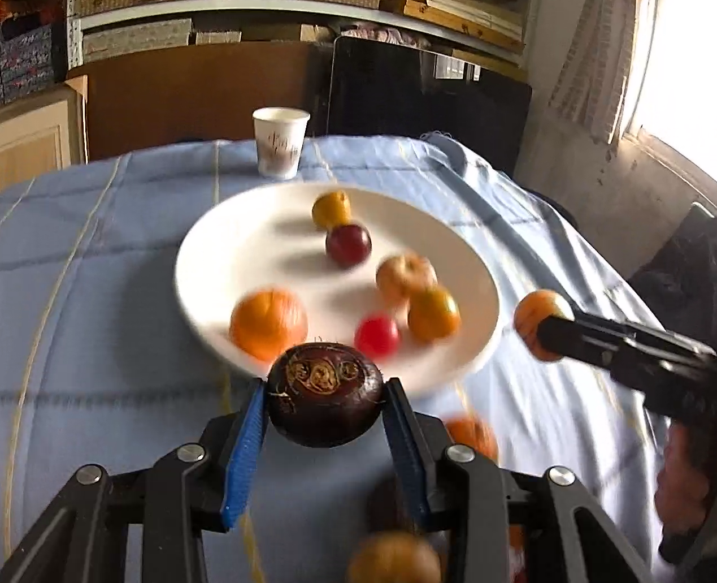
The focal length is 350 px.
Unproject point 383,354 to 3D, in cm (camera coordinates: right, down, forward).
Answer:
(1.6, 4.0, 21.7)

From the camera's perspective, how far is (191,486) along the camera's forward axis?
0.06 meters

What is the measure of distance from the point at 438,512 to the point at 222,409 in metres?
0.16

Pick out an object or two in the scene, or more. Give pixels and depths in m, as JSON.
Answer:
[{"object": "table", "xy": [64, 247], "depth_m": 0.262}, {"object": "orange", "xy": [269, 323], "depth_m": 0.188}, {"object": "paper cup", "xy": [280, 142], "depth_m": 0.395}, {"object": "small red fruit", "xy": [376, 335], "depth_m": 0.216}, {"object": "dark purple fruit", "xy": [325, 395], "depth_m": 0.107}, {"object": "white plate", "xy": [228, 247], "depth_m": 0.280}]

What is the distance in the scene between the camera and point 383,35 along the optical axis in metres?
1.08

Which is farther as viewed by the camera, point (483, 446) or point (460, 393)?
point (460, 393)

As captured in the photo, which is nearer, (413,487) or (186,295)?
(413,487)

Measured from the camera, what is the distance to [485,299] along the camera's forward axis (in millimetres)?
273

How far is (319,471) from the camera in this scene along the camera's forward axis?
17.5 centimetres

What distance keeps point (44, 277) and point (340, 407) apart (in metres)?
0.32

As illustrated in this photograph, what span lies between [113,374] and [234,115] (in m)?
1.13

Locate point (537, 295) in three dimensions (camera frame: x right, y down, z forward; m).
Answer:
(0.097, 0.001, 0.171)

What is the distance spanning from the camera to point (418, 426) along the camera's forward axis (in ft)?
0.30

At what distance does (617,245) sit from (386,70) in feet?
3.85

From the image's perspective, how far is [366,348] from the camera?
0.709 ft

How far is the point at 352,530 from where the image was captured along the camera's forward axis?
0.15 metres

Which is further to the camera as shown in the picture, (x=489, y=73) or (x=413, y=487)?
(x=489, y=73)

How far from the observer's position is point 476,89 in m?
1.23
